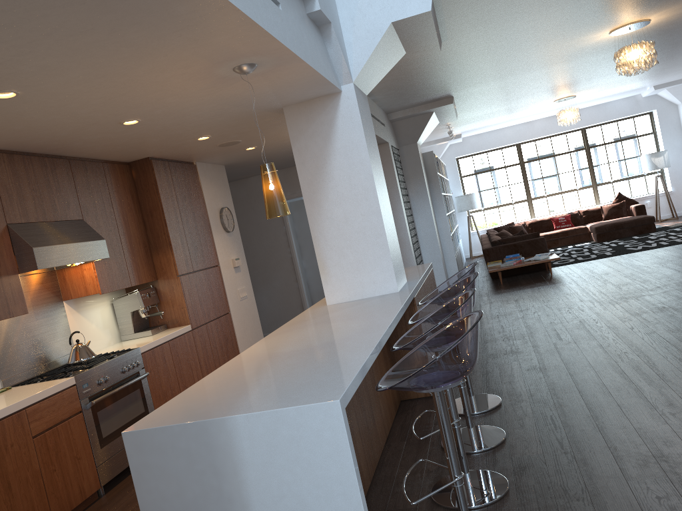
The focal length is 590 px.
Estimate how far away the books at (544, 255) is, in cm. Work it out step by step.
Endpoints: (535, 256), (554, 252)
Actual span: about 33.6 cm
Span in pixels = sqrt((554 - 535)^2 + (256 - 252)^2) = 19 px
Distance = focal length * actual span / span in pixels = 590 * 33.6 / 19 = 1043.4 cm
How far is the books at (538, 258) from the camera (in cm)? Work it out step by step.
Endpoints: (524, 260), (550, 256)
Actual span: about 41.7 cm
Span in pixels = sqrt((550 - 524)^2 + (260 - 256)^2) = 26 px
Distance = focal length * actual span / span in pixels = 590 * 41.7 / 26 = 946.3 cm
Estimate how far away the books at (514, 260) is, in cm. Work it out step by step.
Endpoints: (504, 262), (523, 257)
Actual span: about 33.4 cm
Span in pixels = sqrt((523 - 504)^2 + (262 - 257)^2) = 20 px
Distance = focal length * actual span / span in pixels = 590 * 33.4 / 20 = 985.3 cm
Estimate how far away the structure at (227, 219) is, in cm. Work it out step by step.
Endpoints: (224, 206), (230, 232)
Actual span: about 30.8 cm
Span in pixels = sqrt((230 - 224)^2 + (232 - 206)^2) = 27 px
Distance = focal length * actual span / span in pixels = 590 * 30.8 / 27 = 673.0 cm
